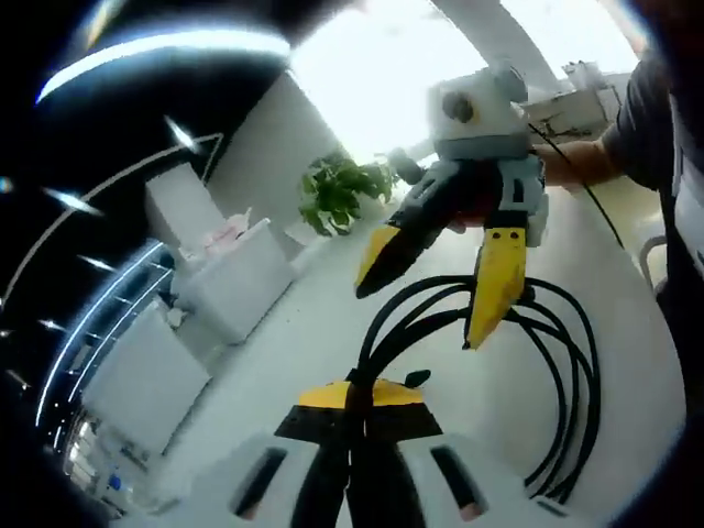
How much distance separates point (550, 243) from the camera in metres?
0.221

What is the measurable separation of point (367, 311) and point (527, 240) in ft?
0.908

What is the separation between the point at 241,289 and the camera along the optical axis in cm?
63.0

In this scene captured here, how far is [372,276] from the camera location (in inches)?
5.18

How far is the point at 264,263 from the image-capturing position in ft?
2.357

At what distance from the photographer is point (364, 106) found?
196.7cm

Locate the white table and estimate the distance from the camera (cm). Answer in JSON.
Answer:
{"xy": [275, 363], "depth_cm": 39.4}

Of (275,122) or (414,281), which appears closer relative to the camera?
(414,281)

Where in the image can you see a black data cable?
(572,375)

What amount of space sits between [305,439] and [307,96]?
2.906 m

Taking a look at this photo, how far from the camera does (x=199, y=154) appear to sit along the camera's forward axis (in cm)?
257.2

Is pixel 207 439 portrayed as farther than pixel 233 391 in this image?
No

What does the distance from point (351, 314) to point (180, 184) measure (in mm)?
3125

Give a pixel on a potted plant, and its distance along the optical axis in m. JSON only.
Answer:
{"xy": [336, 193], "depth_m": 0.835}

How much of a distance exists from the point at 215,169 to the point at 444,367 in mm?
4423

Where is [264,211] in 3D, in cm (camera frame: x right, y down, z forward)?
(-149.6, -87.8, 333.5)

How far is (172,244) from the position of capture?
2191 millimetres

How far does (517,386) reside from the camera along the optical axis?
12.8 centimetres

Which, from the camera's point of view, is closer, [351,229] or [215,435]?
[215,435]

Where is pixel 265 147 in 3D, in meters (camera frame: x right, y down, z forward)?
(-1.291, -1.633, 2.670)
